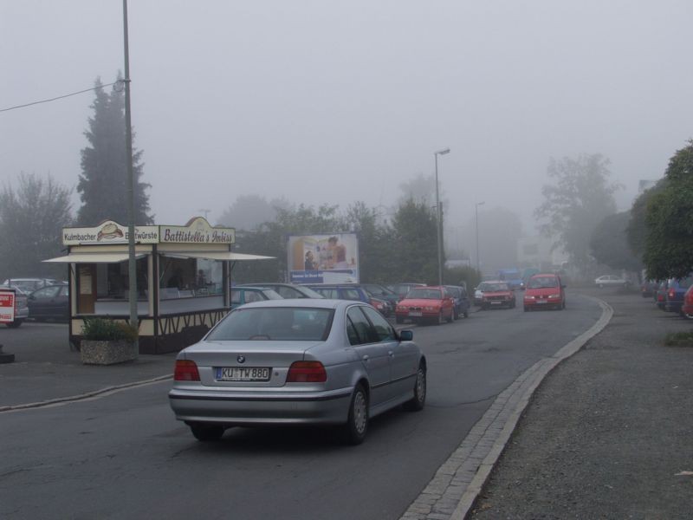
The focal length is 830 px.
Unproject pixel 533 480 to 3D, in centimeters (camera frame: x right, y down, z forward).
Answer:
(159, 188, 707)

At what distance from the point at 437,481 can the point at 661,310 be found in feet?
108

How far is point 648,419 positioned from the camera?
9.65 m

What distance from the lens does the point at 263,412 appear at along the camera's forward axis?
7953 millimetres

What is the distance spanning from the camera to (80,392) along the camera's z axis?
1398 cm

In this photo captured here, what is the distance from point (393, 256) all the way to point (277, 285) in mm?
26458

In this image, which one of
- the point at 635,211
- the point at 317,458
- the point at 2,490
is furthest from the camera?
the point at 635,211

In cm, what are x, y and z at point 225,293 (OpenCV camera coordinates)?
(-353, 97, 2422)

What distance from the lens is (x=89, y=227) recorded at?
2125 centimetres

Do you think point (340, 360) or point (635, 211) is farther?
point (635, 211)

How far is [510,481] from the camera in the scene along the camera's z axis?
7074 millimetres

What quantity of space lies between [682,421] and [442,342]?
45.4 ft

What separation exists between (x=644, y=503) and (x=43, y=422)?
742cm

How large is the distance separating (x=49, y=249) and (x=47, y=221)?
2.35 metres

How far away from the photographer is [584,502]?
6.33m

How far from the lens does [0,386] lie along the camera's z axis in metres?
14.4

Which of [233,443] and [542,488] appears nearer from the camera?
[542,488]

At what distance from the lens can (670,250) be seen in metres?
19.4

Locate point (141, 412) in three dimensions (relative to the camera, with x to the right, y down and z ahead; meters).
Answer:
(-2.81, 2.09, 11.38)

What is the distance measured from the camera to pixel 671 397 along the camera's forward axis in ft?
36.8

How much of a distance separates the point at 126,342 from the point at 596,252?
202 ft

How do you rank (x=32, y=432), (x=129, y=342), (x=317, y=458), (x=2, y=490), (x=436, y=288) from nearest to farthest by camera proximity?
(x=2, y=490), (x=317, y=458), (x=32, y=432), (x=129, y=342), (x=436, y=288)

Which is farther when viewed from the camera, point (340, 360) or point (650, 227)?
point (650, 227)
